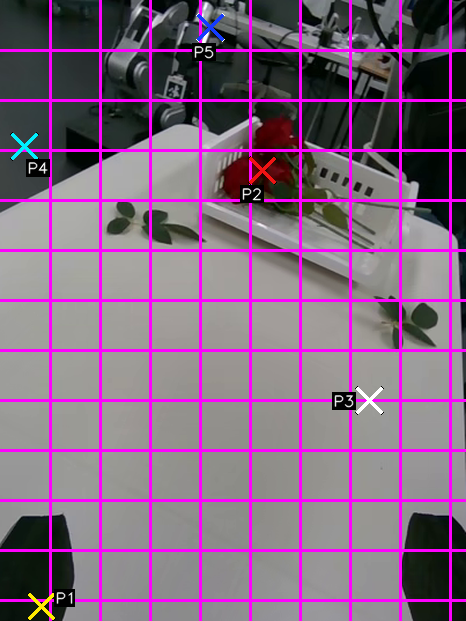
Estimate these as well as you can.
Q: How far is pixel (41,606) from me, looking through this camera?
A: About 99 mm
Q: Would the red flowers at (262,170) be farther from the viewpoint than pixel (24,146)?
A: No
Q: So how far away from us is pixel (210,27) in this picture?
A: About 1983 mm
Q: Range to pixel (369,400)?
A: About 581 mm
